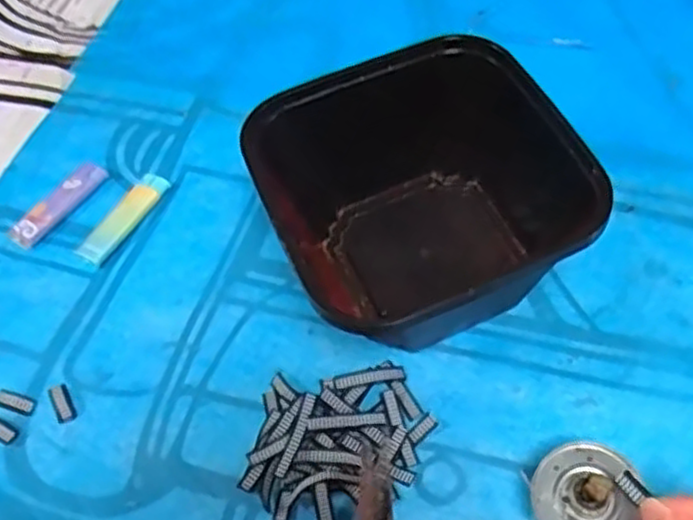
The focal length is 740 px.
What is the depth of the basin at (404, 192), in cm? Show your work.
Opposite edges: (292, 266), (574, 128)
True size ~ 19.9 cm
Size in pixels = sqrt((574 - 292)**2 + (266 - 128)**2) = 314 px
Depth = focal length * true size / size in pixels = 740 * 19.9 / 314 = 46.9 cm
